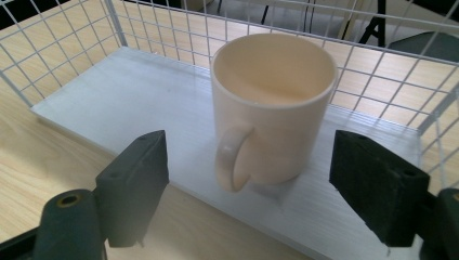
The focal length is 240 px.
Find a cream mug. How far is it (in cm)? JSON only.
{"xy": [271, 108], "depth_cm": 12.6}
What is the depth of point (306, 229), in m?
0.170
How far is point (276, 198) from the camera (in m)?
0.186
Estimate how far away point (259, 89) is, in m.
0.203
